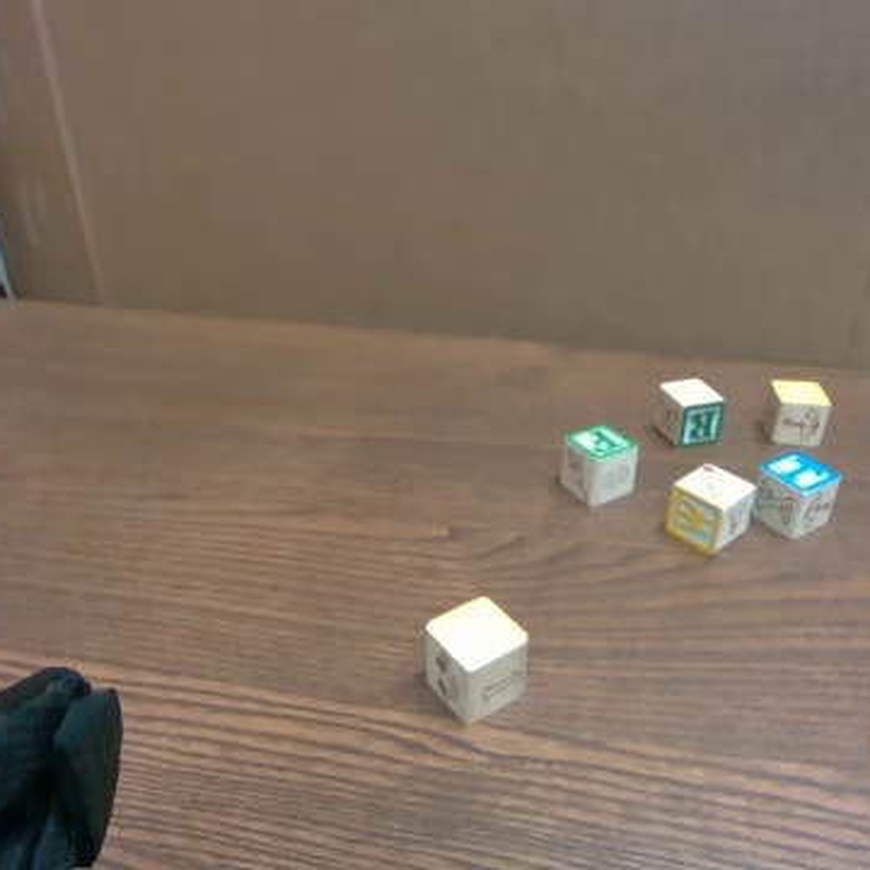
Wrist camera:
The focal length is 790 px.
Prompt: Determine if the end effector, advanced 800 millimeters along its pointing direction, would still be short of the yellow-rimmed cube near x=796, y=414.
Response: No.

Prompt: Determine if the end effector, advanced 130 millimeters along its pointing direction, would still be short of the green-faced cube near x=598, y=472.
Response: Yes.

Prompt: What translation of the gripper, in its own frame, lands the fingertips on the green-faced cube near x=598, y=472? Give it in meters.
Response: 0.065 meters to the right, 0.127 meters down and 0.296 meters forward.

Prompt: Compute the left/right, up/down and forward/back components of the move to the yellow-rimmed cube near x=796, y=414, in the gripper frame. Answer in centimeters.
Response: 19.6 centimeters to the right, 12.5 centimeters down and 36.7 centimeters forward.

